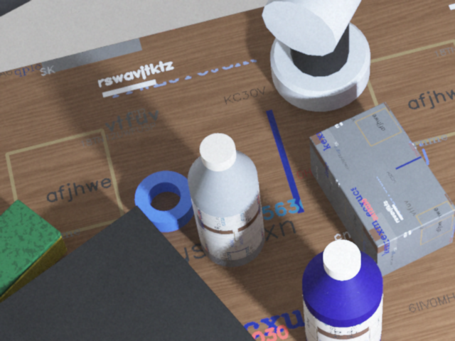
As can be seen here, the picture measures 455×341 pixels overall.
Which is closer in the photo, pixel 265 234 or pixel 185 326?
pixel 185 326

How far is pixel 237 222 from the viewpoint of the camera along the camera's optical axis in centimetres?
122.3

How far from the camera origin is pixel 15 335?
122.6cm

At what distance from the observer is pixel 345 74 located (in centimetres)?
135.4

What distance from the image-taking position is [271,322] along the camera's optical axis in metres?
1.27

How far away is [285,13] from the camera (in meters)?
1.26

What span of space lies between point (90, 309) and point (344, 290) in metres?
0.25

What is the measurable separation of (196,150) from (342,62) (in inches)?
6.64

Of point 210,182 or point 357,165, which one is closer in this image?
point 210,182

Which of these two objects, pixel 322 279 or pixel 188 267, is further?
pixel 188 267

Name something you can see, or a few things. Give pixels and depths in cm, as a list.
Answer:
- box (382, 189): 125.0 cm

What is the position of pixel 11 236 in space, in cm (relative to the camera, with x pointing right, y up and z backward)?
(-20.4, -6.3, -129.0)

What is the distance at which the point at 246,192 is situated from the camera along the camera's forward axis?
1197 mm

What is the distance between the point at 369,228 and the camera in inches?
48.47

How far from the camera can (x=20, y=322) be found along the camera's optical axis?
4.043 ft

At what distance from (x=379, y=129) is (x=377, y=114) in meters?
0.02

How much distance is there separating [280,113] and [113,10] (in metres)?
1.26

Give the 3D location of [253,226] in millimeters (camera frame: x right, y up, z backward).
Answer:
(24, -51, -1249)
